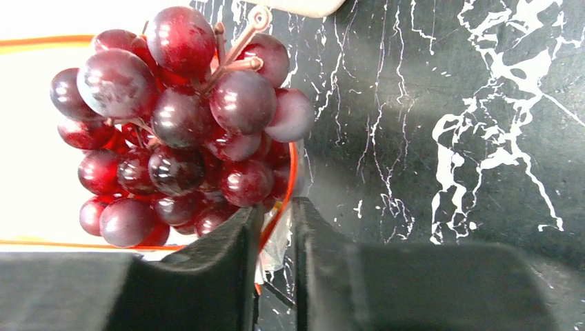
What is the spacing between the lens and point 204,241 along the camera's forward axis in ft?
0.287

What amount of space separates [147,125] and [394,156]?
175 millimetres

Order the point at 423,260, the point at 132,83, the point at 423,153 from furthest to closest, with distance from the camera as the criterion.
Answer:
the point at 423,153 → the point at 132,83 → the point at 423,260

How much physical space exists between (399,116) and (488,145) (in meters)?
0.066

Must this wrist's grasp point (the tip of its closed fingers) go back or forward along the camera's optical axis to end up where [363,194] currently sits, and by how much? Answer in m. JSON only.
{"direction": "forward", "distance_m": 0.108}

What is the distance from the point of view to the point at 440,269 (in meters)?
0.032

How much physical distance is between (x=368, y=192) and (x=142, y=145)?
17.7cm

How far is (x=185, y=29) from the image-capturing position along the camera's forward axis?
0.117m

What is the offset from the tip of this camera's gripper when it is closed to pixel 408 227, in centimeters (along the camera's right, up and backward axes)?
(9.6, -2.7, -7.6)

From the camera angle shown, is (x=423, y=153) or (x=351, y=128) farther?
(x=351, y=128)

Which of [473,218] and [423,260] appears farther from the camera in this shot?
[473,218]

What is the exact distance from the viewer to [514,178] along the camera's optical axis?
0.172m

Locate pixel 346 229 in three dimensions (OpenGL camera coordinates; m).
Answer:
(0.049, -0.056, -0.275)

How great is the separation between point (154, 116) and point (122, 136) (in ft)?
0.138

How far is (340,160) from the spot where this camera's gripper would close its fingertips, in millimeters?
141

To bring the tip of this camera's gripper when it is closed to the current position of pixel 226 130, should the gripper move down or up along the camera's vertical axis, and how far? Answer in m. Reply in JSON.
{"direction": "up", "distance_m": 0.033}

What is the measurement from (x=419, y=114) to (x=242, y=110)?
14.9 cm

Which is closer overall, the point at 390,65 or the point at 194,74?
the point at 194,74

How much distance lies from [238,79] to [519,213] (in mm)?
173

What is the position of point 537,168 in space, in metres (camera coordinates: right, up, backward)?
(0.136, 0.000, -0.164)

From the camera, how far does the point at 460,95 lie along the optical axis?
194mm

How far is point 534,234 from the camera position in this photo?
16.6 centimetres

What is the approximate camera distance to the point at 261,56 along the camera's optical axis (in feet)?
0.430

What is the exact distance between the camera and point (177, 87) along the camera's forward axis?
0.410 ft

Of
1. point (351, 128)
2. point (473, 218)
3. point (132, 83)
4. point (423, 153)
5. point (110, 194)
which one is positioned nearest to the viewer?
point (132, 83)

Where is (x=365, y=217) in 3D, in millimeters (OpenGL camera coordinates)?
(62, -42, -257)

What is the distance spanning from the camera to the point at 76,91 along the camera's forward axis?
125 millimetres
